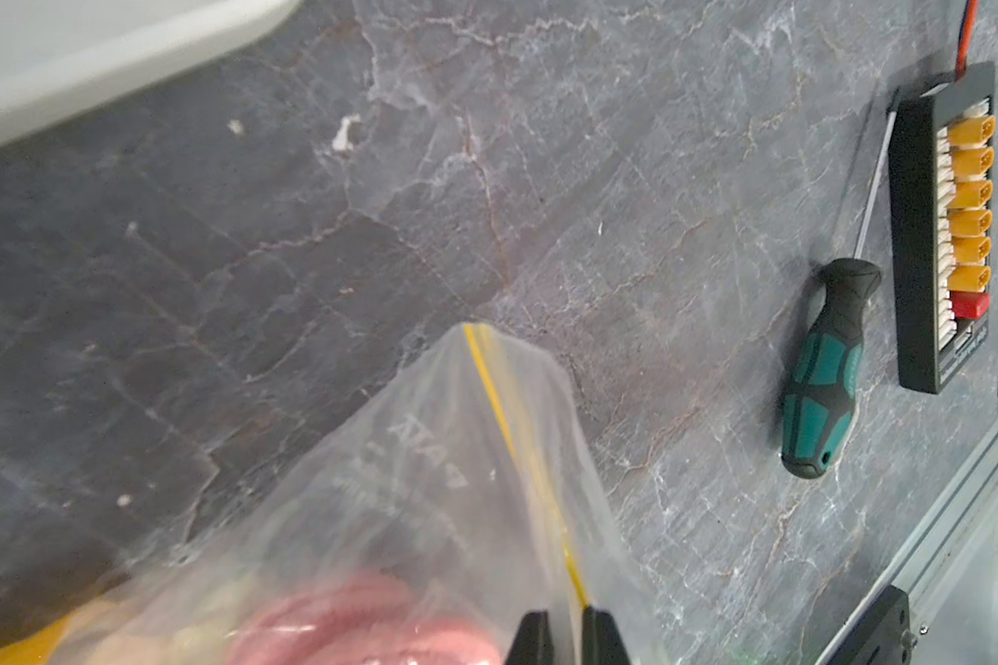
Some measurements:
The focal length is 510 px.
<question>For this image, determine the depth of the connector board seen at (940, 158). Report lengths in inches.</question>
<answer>Around 9.1in</answer>
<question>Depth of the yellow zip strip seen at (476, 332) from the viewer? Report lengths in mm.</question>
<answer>Around 133mm</answer>
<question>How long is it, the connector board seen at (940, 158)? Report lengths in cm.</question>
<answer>Around 14.1cm</answer>
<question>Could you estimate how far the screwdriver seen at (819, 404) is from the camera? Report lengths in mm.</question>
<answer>Around 203mm</answer>
